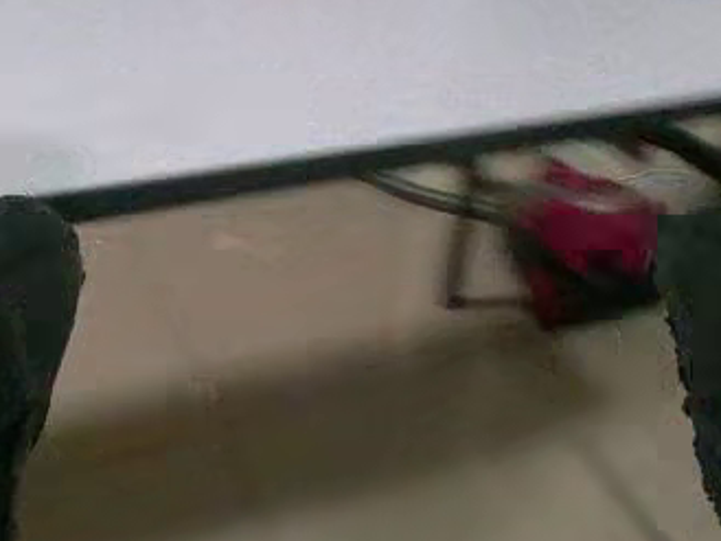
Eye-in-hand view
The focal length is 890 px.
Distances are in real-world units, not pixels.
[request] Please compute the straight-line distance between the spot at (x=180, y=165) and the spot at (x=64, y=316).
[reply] Approximately 23.5 cm.
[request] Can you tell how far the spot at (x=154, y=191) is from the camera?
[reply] Estimated at 31.8 cm.
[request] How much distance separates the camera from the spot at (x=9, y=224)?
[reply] Depth: 8.5 cm.
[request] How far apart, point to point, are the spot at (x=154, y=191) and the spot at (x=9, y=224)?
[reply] Around 23.9 cm.
